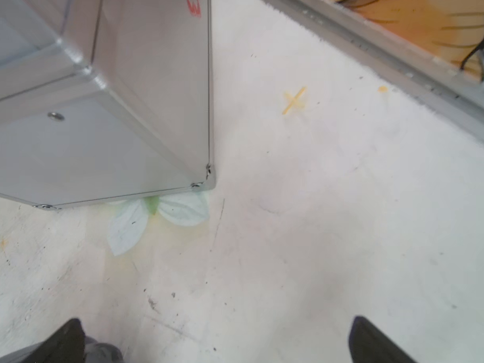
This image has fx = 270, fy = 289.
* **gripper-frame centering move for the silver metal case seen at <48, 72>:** Left 52 millimetres, up 78 millimetres.
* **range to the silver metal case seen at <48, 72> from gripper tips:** 97 millimetres.
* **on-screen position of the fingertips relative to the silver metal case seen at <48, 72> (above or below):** Below.
